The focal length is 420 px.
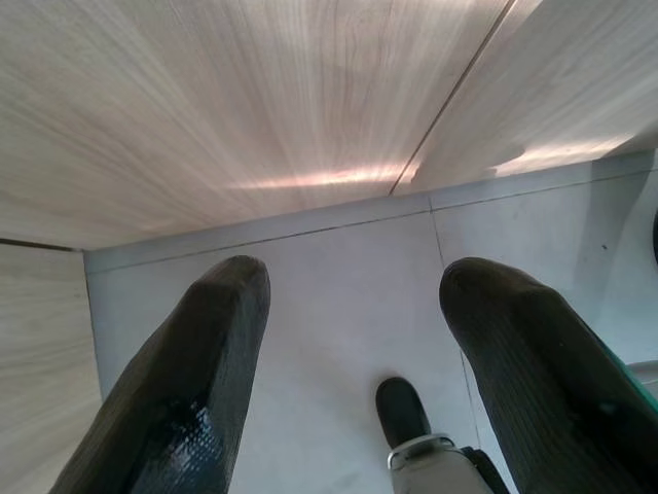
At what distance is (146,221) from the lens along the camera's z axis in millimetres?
523

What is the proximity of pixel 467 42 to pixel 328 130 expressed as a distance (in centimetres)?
12.4

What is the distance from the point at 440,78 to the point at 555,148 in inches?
13.79

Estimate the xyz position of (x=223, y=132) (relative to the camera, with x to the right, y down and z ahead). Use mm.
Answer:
(-72, -76, 281)

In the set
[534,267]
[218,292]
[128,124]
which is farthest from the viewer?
[534,267]

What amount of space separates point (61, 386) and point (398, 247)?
52.5 cm

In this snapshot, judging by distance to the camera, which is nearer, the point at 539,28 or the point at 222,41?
the point at 222,41

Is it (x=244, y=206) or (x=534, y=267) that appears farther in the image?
(x=534, y=267)

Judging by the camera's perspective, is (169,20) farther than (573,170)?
No

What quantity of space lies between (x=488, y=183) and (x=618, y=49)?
0.44 meters

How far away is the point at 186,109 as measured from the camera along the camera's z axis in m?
0.23

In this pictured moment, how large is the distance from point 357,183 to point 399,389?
0.33 m

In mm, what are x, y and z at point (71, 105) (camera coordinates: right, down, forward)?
(-131, -70, 210)

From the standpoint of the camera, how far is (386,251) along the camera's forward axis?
2.213ft

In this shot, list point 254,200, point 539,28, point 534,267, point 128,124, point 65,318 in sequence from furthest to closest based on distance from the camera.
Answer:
point 534,267
point 65,318
point 254,200
point 128,124
point 539,28

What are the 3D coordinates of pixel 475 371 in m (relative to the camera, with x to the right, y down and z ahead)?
(0.032, 0.027, 0.090)

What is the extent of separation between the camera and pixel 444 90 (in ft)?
0.89

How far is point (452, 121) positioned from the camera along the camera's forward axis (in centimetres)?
34.3

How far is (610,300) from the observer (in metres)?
0.67

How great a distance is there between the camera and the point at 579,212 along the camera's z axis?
68.1 centimetres

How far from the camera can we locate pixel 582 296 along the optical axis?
0.67m

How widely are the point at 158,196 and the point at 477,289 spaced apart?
39.6 cm

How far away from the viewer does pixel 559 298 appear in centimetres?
7.2
